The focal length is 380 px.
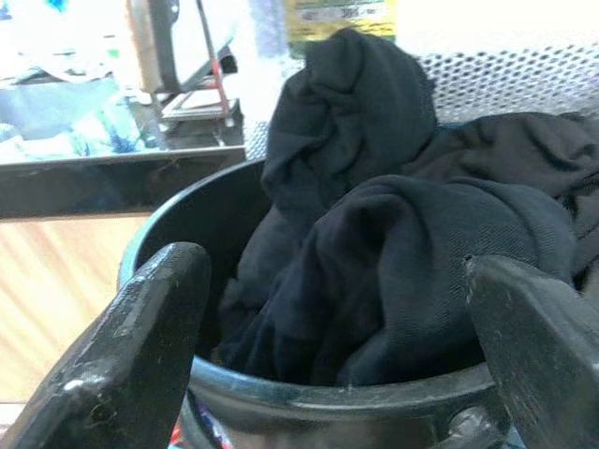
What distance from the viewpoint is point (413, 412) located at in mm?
134

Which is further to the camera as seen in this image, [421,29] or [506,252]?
[421,29]

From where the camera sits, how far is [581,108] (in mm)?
321

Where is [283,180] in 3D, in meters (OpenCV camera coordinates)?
(-0.015, -0.037, 0.302)

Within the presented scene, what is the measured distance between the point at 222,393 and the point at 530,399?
0.377 ft

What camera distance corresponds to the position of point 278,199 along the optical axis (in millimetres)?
311

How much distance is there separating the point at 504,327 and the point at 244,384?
0.104 m

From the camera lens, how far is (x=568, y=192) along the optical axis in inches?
8.18

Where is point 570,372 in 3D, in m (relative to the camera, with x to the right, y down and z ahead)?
(0.043, 0.024, 0.060)

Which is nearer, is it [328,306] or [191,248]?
[191,248]

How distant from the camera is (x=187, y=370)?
3.26 inches

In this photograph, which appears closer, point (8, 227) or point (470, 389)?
point (470, 389)

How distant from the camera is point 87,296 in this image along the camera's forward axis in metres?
0.756

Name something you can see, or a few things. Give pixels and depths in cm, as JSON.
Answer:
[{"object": "clothes", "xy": [421, 262], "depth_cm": 14.6}]

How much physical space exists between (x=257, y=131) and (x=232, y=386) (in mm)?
309

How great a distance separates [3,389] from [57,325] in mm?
343

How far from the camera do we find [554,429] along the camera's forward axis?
0.215ft

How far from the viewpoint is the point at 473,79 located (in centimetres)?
31.6
